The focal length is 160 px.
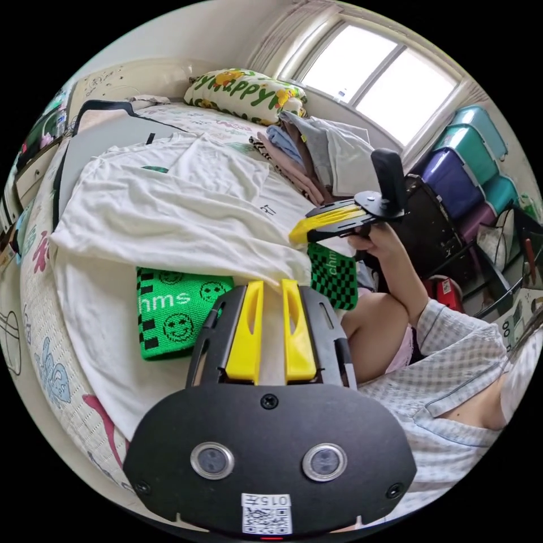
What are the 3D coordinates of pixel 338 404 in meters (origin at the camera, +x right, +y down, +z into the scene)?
(0.023, 0.044, 0.043)

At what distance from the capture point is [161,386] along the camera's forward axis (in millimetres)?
90

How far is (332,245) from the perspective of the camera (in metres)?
0.293

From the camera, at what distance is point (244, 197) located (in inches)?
9.25

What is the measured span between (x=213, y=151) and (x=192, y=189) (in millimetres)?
194

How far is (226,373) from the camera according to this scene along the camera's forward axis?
6.2 centimetres

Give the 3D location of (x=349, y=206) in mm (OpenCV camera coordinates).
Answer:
(105, -100, 194)

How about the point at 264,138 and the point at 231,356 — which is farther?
the point at 264,138

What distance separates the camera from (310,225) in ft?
0.624

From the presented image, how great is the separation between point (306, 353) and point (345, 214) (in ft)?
0.609

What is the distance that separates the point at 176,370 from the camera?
0.102 metres

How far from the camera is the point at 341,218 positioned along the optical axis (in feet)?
0.602

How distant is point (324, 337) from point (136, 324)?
0.147m

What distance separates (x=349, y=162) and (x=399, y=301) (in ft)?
1.220

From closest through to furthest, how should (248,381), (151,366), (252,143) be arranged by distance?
(248,381) → (151,366) → (252,143)

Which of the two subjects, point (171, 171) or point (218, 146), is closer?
point (171, 171)

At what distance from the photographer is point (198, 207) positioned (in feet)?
0.568

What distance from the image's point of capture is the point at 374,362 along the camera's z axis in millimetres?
312

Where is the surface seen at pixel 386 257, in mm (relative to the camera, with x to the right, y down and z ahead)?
(195, -38, 237)

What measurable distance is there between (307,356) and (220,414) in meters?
0.045

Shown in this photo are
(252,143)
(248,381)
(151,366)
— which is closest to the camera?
(248,381)

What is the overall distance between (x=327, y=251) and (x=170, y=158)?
1.165 feet

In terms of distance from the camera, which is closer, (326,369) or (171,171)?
(326,369)
